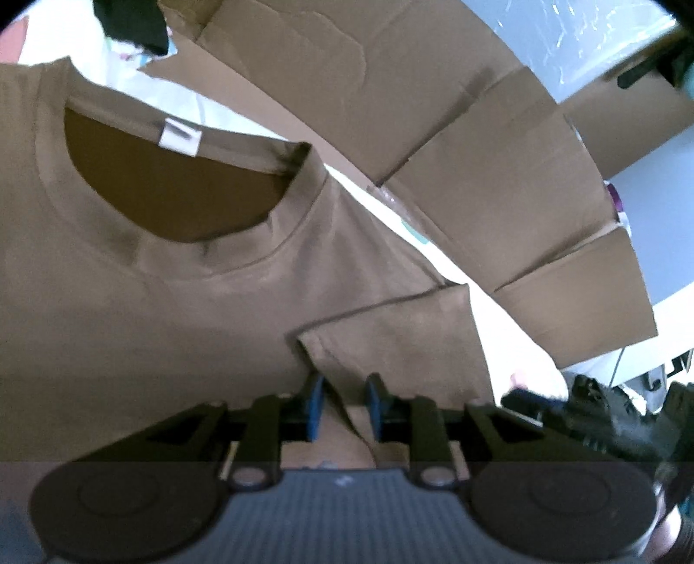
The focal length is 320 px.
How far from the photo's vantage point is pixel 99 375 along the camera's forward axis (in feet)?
0.28

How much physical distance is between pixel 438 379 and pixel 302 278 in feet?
0.38

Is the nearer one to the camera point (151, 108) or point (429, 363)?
point (151, 108)

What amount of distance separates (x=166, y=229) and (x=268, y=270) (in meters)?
0.06

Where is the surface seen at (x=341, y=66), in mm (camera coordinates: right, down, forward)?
(-3, -242, 265)

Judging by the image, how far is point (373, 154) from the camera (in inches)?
12.83

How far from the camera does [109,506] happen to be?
37 millimetres

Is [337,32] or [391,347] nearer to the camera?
[391,347]

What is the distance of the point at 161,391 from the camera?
9.8cm

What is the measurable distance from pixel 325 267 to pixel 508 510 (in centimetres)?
15.9

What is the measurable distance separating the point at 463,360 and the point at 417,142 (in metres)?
0.23

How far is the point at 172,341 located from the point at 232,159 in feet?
0.40

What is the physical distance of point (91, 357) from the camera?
8.4 cm

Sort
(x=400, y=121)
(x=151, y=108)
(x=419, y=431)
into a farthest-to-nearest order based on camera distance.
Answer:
(x=400, y=121), (x=151, y=108), (x=419, y=431)

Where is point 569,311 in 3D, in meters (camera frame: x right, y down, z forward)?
(0.318, 0.014, 0.374)

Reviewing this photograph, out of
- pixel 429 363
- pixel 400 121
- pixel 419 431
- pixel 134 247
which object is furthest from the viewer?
pixel 400 121

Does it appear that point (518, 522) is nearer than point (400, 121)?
Yes

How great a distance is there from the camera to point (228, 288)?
0.449 feet

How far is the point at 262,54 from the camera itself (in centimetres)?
26.5

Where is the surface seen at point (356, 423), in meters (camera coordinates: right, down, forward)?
(0.006, 0.060, 0.150)

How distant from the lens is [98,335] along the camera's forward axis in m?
0.09

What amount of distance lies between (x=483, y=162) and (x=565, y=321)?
10.39 inches

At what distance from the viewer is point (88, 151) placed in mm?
110
